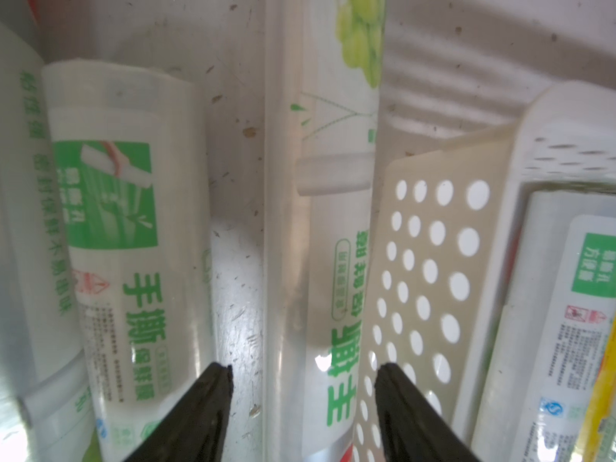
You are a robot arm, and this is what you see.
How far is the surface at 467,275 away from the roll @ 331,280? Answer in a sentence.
A string stretched from the surface at 467,275 to the roll @ 331,280 would measure 4.8 cm.
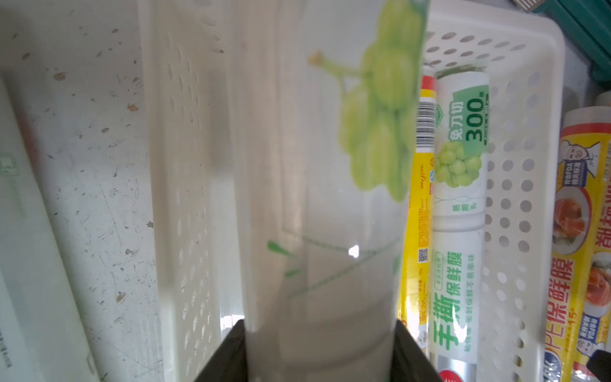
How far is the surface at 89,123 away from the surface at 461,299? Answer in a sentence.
A string stretched from the surface at 89,123 to the surface at 461,299 would measure 31.0 cm.
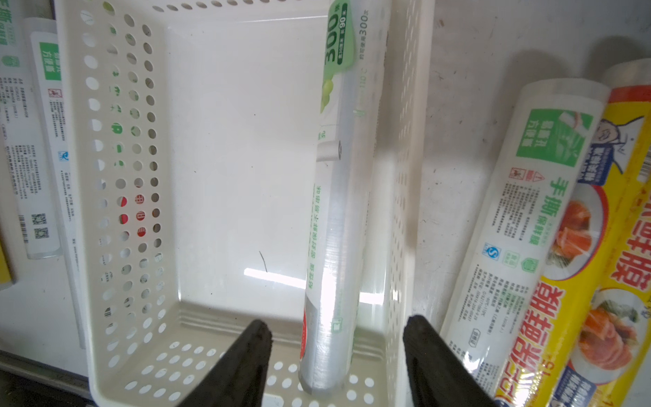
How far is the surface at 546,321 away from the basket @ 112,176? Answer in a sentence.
A string stretched from the surface at 546,321 to the basket @ 112,176 would measure 36.6 cm.
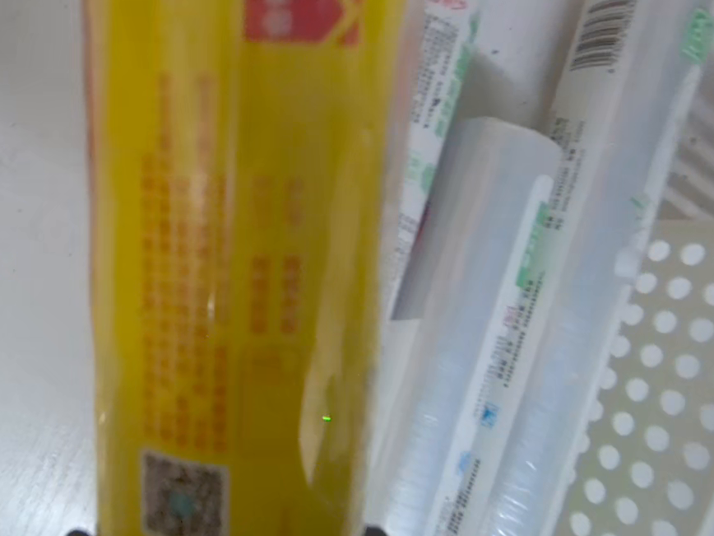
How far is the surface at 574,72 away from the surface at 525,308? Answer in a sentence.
A string stretched from the surface at 574,72 to the surface at 525,308 would measure 9.3 cm.
